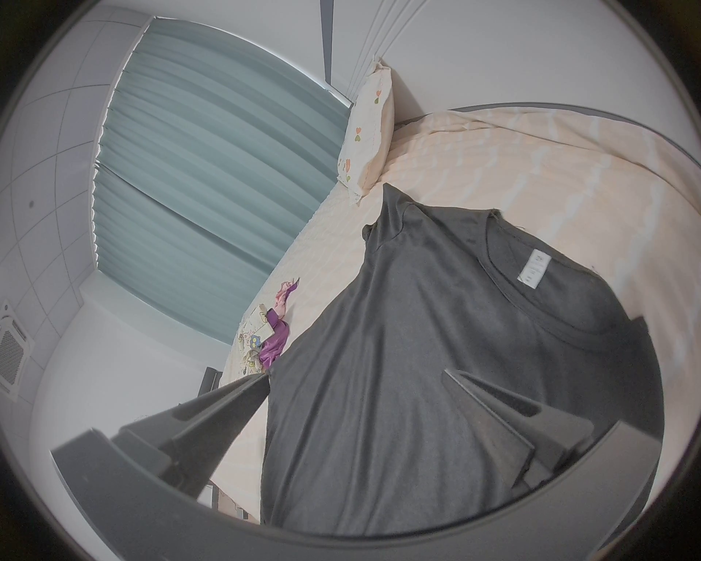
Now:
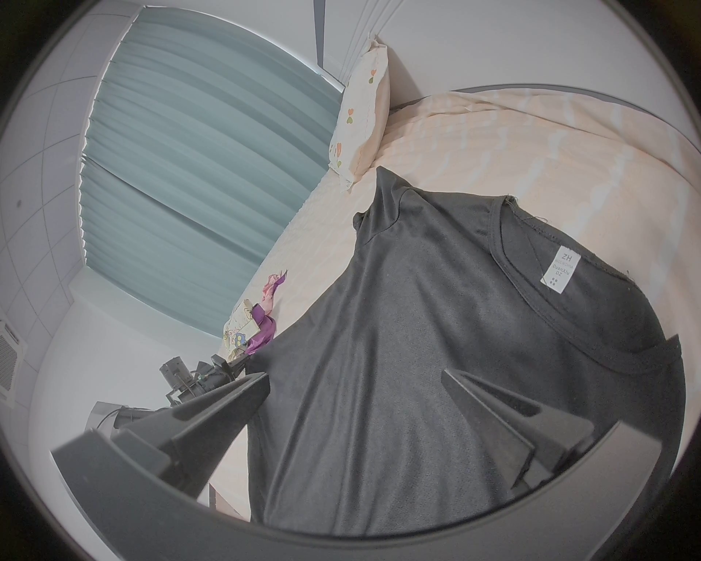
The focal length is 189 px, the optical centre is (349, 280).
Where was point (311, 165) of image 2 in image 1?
[320, 178]
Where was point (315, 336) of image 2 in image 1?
[329, 335]
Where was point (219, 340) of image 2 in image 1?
[228, 346]
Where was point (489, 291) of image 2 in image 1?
[475, 288]
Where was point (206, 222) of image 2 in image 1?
[218, 231]
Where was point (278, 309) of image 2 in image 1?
[291, 313]
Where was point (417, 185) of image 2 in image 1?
[418, 200]
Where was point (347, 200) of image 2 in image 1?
[356, 212]
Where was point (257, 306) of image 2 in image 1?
[272, 310]
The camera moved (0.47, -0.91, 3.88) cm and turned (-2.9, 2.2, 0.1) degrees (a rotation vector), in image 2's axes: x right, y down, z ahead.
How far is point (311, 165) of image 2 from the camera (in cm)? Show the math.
In image 1: (320, 178)
Lens distortion: too large to triangulate
Estimated depth ≈ 133.3 cm
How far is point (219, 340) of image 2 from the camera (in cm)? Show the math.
In image 1: (228, 346)
Lens distortion: too large to triangulate
Estimated depth ≈ 242.0 cm
